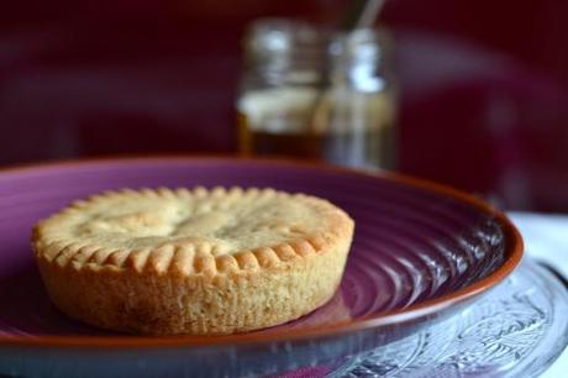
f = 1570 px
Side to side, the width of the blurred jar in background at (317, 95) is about 7.0 centimetres.
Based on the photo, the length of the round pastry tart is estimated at 9.9 centimetres.
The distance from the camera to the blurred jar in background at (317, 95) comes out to 67.3 centimetres.
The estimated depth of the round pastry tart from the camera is 48.9 centimetres.
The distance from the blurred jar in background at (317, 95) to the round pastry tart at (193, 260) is 19.9 centimetres.
